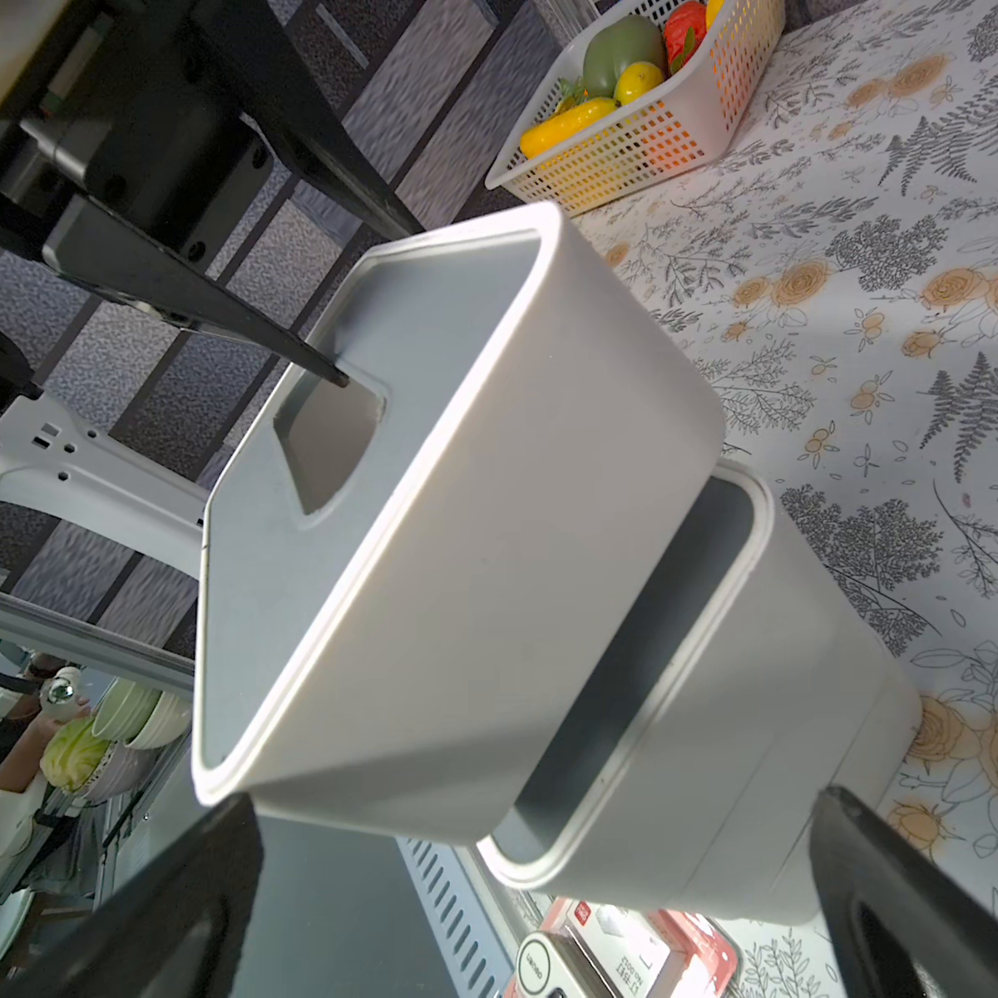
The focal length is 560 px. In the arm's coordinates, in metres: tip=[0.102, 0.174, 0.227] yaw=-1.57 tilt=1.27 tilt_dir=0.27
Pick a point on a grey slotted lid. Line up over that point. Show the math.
Grey slotted lid: pixel (422, 332)
Going straight down, the gripper lands at: (889, 939)
Offset right in the image ~ -0.001 m
Offset up in the image ~ 0.090 m
Image right, in the arm's axes = (cos(yaw), sin(yaw)) = (cos(-1.57), sin(-1.57)) = (0.001, -1.000)
Image up, in the arm's axes = (-sin(yaw), cos(yaw)) = (1.000, 0.001)
Move = offset right * image right + offset up * image up = -0.001 * (0.001, -1.000) + 0.090 * (1.000, 0.001) = (0.090, 0.001) m
Target = tip + move = (0.102, 0.174) + (0.090, 0.001) = (0.192, 0.175) m
Distance to move = sqrt(0.090**2 + 0.001**2) = 0.090 m
Lined up before moving (within 0.02 m)? 0.090 >= 0.02, so no
